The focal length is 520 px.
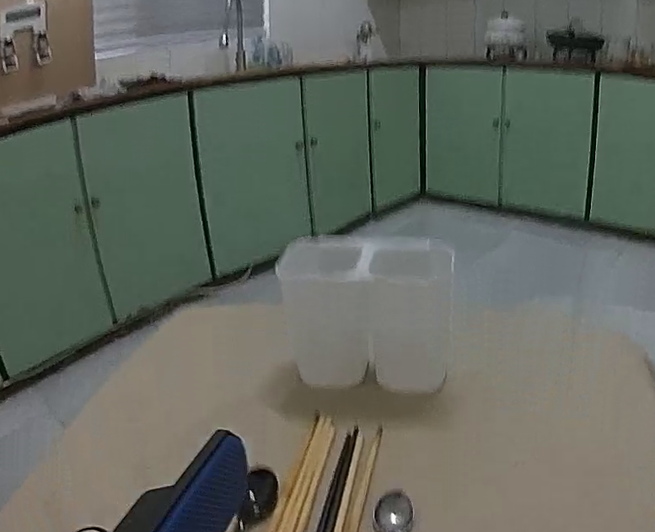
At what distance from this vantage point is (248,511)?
13.75 inches

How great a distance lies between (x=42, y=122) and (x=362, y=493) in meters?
1.446

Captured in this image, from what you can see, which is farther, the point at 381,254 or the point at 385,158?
the point at 385,158

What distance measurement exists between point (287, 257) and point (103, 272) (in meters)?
1.328

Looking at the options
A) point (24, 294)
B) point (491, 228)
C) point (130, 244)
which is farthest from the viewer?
point (491, 228)

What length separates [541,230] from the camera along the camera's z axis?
7.458ft

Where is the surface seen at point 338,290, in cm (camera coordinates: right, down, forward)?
(0.9, 2.0, 42.9)

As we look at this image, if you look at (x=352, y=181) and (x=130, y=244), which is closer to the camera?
(x=130, y=244)

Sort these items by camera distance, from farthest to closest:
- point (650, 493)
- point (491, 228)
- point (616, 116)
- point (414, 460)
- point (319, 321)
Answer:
point (491, 228)
point (616, 116)
point (319, 321)
point (414, 460)
point (650, 493)

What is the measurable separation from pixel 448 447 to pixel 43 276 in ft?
4.749

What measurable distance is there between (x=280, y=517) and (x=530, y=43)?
290.2 cm

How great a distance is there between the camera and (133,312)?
1.706m

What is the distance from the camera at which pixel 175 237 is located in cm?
177.3

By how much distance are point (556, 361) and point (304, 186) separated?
1748 mm

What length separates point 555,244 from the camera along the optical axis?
2084 millimetres

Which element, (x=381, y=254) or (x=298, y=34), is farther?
(x=298, y=34)

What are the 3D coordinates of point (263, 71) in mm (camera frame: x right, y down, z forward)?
(-272, -733, 1880)

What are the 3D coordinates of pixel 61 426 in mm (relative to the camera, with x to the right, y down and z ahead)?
(-767, 421, 1264)

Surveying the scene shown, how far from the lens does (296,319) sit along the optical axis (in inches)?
18.01

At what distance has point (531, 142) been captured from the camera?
227.5 centimetres

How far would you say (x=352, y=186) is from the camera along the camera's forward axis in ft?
7.767

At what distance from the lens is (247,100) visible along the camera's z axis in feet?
6.045

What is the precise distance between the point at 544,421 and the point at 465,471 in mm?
92
